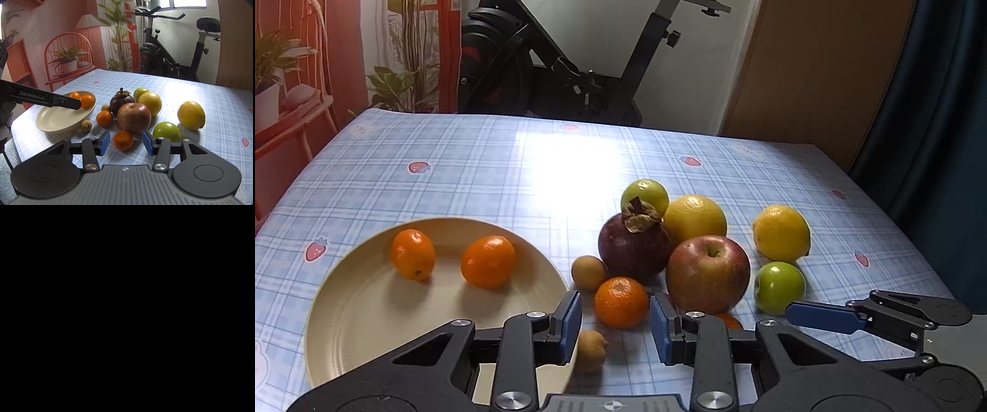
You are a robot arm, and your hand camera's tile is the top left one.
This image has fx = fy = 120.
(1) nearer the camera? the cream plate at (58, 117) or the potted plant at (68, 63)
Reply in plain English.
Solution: Weighing the cream plate at (58, 117) against the potted plant at (68, 63) for camera distance, the nearer is the cream plate.
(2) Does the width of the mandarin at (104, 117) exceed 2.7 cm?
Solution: yes
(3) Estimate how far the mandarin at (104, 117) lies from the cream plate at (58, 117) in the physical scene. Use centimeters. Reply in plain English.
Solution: In the real scene, the cream plate at (58, 117) and the mandarin at (104, 117) are separated by 16.3 cm, point to point.
